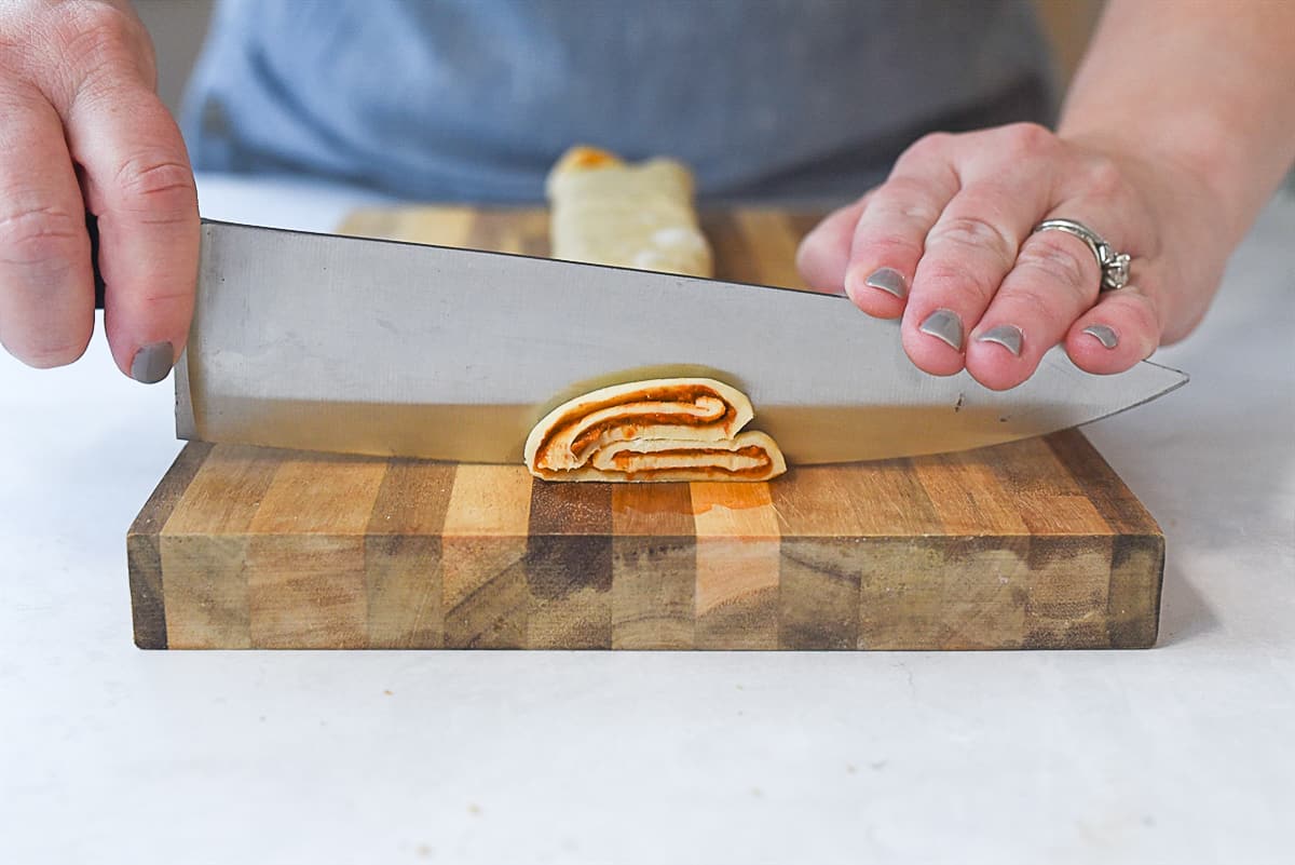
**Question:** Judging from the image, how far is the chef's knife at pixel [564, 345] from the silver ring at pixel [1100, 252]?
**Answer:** Approximately 116 mm.

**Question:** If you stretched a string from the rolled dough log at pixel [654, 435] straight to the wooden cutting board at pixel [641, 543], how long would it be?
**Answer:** I get 30 mm.

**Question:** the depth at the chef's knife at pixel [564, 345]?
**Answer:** Somewhere near 410 mm.

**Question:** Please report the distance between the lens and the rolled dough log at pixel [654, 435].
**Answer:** Looks like 404 mm.

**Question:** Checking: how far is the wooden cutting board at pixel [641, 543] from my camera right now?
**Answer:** Roughly 381 mm from the viewpoint.

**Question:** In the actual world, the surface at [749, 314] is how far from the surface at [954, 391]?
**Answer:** About 45 mm apart.

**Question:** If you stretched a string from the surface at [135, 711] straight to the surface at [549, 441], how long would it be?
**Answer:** The distance is about 97 mm.

